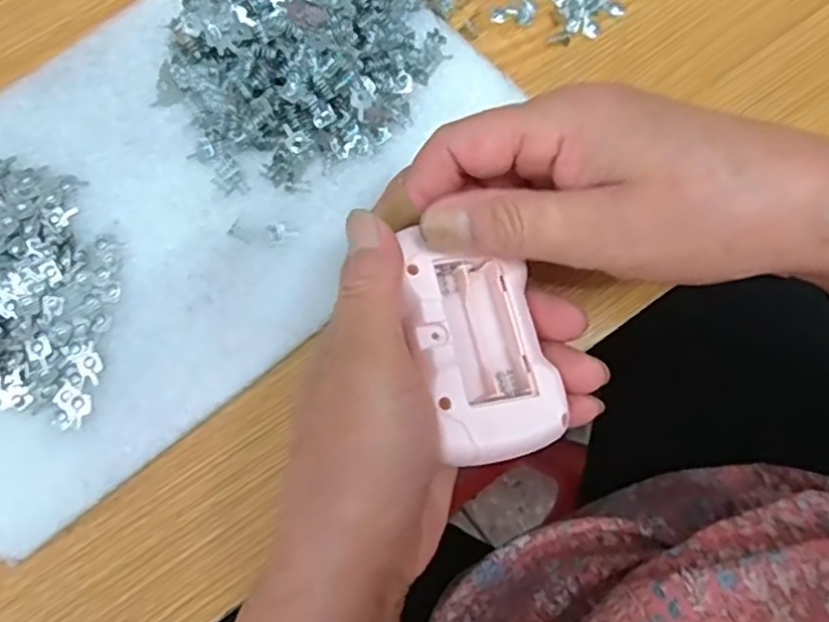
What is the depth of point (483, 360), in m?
0.221
